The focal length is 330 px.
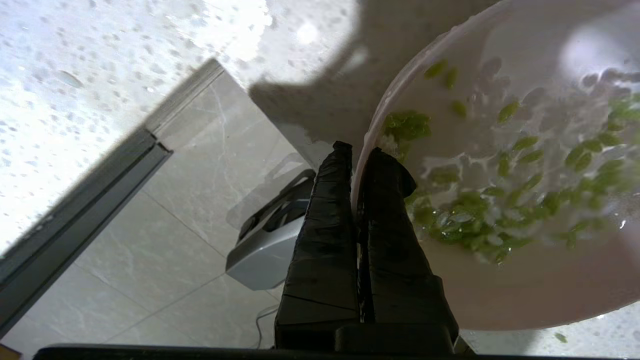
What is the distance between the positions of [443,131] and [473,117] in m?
0.01

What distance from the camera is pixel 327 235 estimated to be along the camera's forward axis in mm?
92

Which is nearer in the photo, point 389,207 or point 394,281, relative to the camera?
point 394,281

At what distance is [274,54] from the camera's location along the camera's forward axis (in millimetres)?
127

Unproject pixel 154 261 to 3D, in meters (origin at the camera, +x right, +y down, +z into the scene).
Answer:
(-0.754, 0.369, 1.462)

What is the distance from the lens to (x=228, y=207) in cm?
122.8

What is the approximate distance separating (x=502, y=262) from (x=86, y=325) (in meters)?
2.37

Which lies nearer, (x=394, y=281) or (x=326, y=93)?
(x=394, y=281)

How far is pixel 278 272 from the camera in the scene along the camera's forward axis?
3.439ft

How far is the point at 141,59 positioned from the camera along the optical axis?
0.436 feet

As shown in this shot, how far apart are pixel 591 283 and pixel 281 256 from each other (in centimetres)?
90.0

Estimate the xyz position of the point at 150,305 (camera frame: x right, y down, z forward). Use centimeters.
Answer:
(-88.1, 64.9, 166.8)

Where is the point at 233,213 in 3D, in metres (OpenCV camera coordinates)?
(-0.334, 0.127, 1.244)

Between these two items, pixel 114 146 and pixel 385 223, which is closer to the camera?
pixel 385 223

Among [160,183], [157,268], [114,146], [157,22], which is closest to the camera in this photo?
[157,22]

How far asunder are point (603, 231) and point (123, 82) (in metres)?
0.24

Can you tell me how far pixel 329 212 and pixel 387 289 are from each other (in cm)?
3.1

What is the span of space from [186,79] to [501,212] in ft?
0.53

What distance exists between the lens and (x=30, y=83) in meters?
0.14

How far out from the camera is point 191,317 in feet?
5.55

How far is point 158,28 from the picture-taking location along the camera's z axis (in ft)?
0.41

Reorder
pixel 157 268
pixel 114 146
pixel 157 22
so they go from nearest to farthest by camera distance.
1. pixel 157 22
2. pixel 114 146
3. pixel 157 268

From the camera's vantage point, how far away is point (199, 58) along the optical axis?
13.1 centimetres
